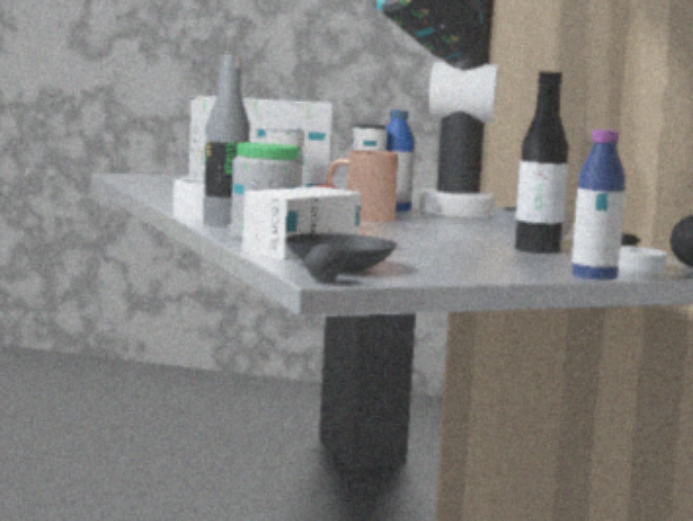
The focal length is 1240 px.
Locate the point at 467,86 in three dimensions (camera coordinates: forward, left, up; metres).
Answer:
(1.881, -0.184, 0.265)

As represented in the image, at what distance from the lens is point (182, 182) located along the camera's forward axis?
5.747 ft

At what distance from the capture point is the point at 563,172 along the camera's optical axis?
5.170 ft

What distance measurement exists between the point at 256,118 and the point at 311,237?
463 mm

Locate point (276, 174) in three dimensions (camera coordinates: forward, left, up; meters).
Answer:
(1.525, 0.087, 0.106)

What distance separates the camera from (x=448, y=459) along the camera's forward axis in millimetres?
2641

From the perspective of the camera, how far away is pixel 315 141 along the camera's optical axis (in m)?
1.86

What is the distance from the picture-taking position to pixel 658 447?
1.96 metres

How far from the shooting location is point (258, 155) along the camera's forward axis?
1524mm

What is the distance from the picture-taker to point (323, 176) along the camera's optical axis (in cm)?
186.9

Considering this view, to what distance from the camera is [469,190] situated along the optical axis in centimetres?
192.0

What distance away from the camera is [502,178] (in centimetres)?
240.6

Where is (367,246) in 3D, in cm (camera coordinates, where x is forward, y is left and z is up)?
(144.1, -2.5, 1.6)
